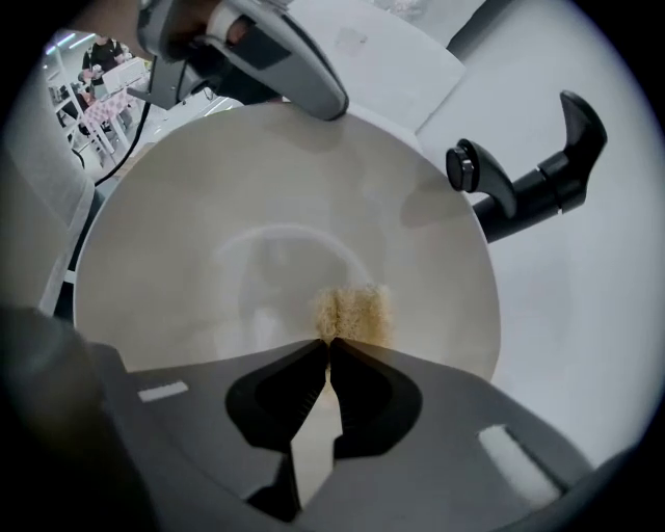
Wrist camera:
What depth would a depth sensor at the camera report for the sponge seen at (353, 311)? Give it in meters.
~0.098 meters

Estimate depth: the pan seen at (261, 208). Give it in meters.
~0.118 meters

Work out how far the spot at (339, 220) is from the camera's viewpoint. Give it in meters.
~0.122 meters

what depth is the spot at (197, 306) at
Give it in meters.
~0.119 meters

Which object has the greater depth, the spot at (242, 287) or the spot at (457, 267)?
the spot at (242, 287)

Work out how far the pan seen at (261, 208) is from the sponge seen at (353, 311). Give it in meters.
~0.106 meters

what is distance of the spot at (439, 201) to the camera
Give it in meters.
~0.098 meters

